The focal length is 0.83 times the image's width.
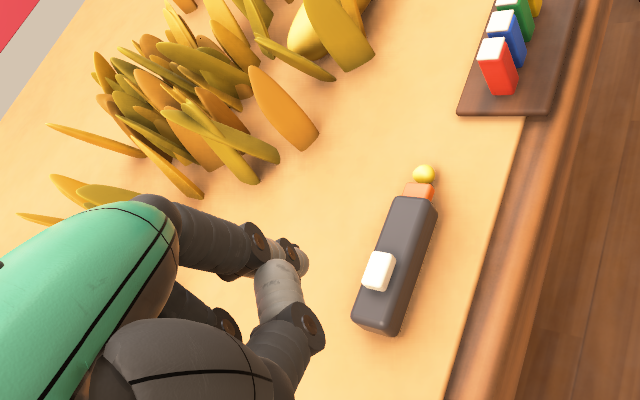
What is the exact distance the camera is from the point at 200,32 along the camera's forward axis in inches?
32.31

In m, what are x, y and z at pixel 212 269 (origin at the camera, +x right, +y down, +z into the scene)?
(-0.033, 0.021, 0.165)

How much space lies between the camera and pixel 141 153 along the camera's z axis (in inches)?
27.76

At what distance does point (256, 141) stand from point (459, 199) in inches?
9.07

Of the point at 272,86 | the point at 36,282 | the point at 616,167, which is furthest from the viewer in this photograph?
the point at 616,167

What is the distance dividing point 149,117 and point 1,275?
532mm

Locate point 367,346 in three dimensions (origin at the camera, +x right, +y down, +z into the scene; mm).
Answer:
(36, 112, 409)

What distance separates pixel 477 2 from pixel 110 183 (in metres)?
0.516

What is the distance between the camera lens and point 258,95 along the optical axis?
0.510 m

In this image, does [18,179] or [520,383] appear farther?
[520,383]

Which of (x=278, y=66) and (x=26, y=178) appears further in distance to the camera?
(x=26, y=178)

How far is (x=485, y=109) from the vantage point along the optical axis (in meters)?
0.456

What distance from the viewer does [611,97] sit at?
122.8 centimetres

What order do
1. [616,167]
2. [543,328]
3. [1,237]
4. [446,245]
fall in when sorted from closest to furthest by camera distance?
[446,245] < [1,237] < [543,328] < [616,167]

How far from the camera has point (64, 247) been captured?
0.343ft

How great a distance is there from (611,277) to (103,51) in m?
1.054

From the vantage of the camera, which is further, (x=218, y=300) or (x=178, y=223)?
(x=218, y=300)

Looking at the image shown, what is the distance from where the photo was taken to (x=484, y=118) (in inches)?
18.16

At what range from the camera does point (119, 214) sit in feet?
0.399

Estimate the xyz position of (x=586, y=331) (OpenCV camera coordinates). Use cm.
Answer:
(50.4, 24.9, 100.9)

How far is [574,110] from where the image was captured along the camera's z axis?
44.8 centimetres

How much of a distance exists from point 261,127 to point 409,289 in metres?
0.297

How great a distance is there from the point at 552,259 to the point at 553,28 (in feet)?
2.484
